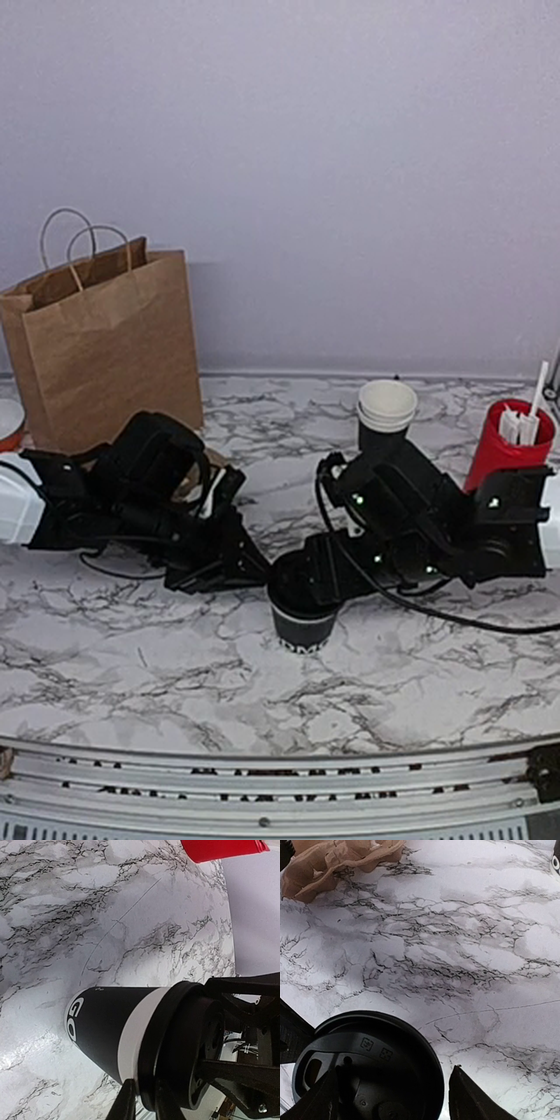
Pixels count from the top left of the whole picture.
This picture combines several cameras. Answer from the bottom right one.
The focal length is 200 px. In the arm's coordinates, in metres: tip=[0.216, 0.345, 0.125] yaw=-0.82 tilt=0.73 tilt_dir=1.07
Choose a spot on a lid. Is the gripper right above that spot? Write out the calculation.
Lid: at (390, 1062)
Spot straight below the gripper: (393, 1080)
Gap right in the picture ≈ 0.002 m
Gap up in the picture ≈ 0.013 m
Picture right, in the arm's axes = (cos(yaw), sin(yaw)) = (cos(-0.82), sin(-0.82)) = (0.682, -0.731)
Picture up, in the arm's axes = (-sin(yaw), cos(yaw)) = (0.731, 0.682)
Move = gap right · picture right + gap up · picture up = 0.002 · (0.682, -0.731) + 0.013 · (0.731, 0.682) = (0.011, 0.007) m
New position = tip + move = (0.216, 0.345) + (0.011, 0.007) = (0.227, 0.352) m
Distance to move = √(0.011² + 0.007²) = 0.013 m
Lined up (within 0.02 m)? 0.013 < 0.02, so yes
